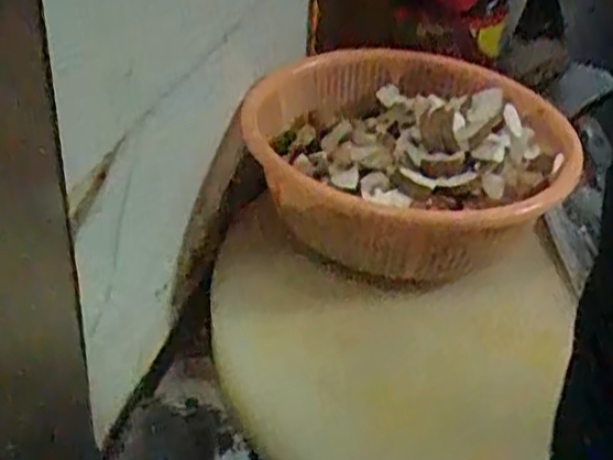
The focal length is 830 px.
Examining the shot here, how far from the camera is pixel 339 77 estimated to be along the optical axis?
25.63 inches

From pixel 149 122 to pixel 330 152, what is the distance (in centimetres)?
18.0

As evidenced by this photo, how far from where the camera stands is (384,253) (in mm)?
556

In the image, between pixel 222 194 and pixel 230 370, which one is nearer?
pixel 230 370

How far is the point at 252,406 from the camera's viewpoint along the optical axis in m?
0.55

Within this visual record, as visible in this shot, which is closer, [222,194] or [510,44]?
[222,194]

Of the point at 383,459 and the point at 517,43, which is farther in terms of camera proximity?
the point at 517,43

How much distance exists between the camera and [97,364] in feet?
1.68

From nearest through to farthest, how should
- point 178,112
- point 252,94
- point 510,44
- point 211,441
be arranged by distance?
1. point 178,112
2. point 211,441
3. point 252,94
4. point 510,44

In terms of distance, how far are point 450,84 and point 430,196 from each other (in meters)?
0.19

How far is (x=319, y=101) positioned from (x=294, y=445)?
26.6cm

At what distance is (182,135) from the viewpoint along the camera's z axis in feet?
1.69

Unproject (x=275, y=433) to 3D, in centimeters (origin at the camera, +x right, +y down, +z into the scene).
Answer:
(-2.1, 13.6, 55.2)

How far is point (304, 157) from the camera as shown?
2.015ft

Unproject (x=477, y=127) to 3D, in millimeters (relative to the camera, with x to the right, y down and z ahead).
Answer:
(117, -71, 574)

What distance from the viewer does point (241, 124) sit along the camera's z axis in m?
0.61

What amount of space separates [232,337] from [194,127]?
0.14 metres

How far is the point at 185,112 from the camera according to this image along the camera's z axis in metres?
0.51

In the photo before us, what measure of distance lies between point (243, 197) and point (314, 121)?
0.271 feet

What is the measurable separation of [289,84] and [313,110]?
0.04 metres

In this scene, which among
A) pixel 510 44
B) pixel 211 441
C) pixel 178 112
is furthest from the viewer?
pixel 510 44

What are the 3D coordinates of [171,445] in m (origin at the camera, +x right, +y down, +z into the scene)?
(-0.089, 0.141, 0.539)

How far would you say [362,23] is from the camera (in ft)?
2.40
